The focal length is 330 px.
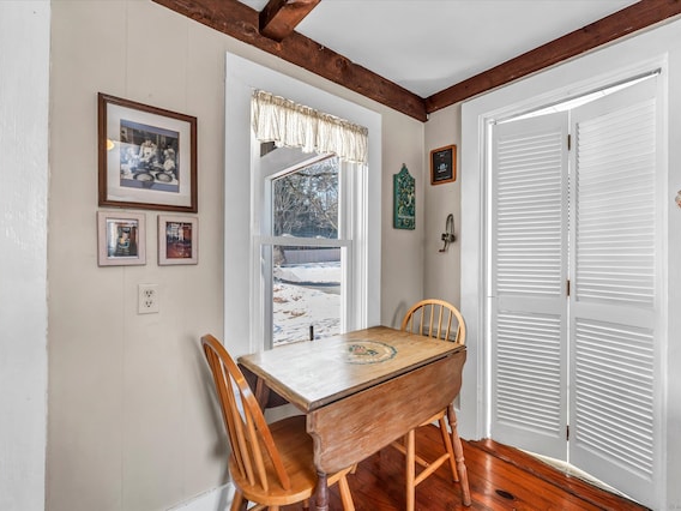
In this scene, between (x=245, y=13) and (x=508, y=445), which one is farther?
(x=508, y=445)

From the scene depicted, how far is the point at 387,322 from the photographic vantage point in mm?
2321

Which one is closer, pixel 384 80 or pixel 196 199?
pixel 196 199

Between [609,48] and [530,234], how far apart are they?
40.4 inches

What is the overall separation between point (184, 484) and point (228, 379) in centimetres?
68

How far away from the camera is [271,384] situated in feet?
4.15

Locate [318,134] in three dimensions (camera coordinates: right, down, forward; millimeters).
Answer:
(-124, -688, 1873)

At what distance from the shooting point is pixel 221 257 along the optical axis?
155 cm

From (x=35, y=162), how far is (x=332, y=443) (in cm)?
139

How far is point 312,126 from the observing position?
1.84 meters

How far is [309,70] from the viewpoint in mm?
1876

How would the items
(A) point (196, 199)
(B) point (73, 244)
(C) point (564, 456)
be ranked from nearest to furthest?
(B) point (73, 244) → (A) point (196, 199) → (C) point (564, 456)

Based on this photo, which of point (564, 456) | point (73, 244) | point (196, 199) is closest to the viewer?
point (73, 244)

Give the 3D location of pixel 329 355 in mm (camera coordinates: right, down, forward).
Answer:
(-52, 474, 1550)

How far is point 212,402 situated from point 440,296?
5.43 ft

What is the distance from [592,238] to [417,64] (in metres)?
1.48

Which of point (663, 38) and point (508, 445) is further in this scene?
point (508, 445)

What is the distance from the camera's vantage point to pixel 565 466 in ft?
6.24

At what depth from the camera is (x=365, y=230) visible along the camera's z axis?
7.16 ft

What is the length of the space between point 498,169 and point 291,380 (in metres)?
1.85

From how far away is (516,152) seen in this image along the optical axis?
208 cm

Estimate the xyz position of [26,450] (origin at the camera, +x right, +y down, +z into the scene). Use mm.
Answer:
(-1058, 659, 1138)

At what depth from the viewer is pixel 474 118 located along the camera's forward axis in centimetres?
218
